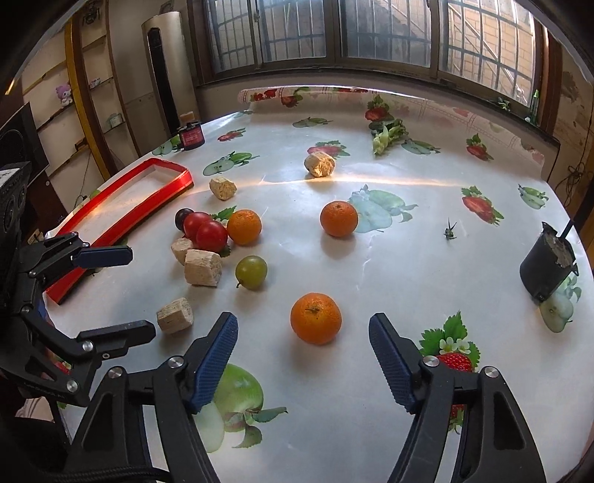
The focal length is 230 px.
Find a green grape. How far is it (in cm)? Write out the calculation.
Location: (250, 270)
Edge pixels: (251, 255), (251, 289)
Size in pixels = 289 - 255 = 34 px
Physical size: about 2.7 cm
Depth = focal length * physical size / size in pixels = 230 * 2.7 / 34 = 18.3 cm
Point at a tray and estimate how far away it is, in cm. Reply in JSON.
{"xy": [149, 185], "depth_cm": 35.4}
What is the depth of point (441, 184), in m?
0.288
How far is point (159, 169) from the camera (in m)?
0.388
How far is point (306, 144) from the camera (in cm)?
39.3
